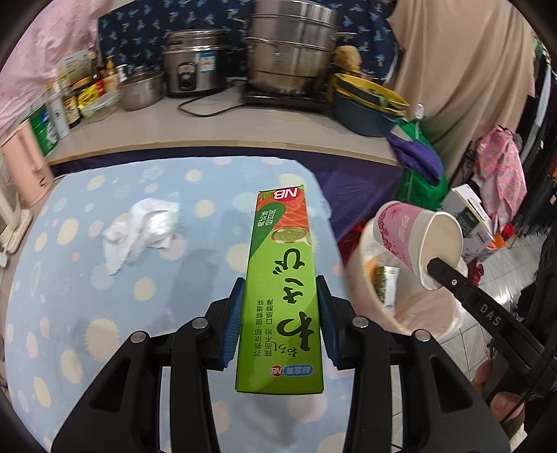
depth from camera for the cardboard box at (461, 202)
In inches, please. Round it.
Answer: Roughly 23 inches.
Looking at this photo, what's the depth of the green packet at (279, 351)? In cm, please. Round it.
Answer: Estimated at 9 centimeters.
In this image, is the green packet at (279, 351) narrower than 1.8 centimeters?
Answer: nope
